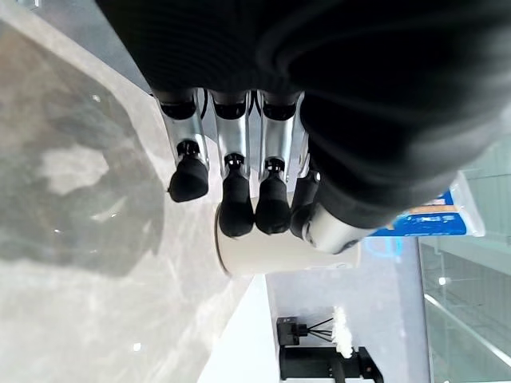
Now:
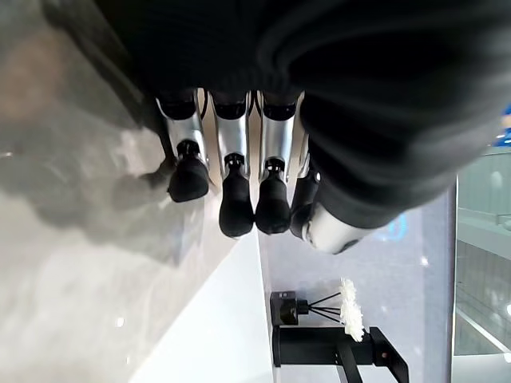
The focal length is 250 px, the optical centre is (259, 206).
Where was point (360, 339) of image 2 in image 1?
[349, 356]
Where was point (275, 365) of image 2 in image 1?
[281, 378]
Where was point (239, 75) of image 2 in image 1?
on the gripper
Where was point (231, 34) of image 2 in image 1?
on the gripper
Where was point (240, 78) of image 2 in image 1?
on the gripper
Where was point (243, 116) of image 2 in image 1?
on the gripper
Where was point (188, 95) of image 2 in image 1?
on the gripper
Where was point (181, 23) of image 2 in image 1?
on the gripper
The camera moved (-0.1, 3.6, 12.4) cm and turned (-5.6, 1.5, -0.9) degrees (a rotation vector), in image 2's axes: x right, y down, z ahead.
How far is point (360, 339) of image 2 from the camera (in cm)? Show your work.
In image 1: (349, 356)
Lens distortion: small
With the camera's turn undone = (349, 356) rotated by (5.6, -1.5, 0.9) degrees = (335, 325)
Shift in x = 335 - 360 = -25 px
Pixels from centre = 335 - 259 = 76 px
Depth = (focal length · move right - pixels from centre · move ahead) / shift = (250 · (-0.1) - 76 · 12.4) / (-25) = (-25 - 942.4) / (-25) = -967.4 / (-25) = 38.7 cm
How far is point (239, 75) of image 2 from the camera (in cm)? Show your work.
In image 1: it moves with the camera, so can't triangulate
Depth ≈ 7.1 cm
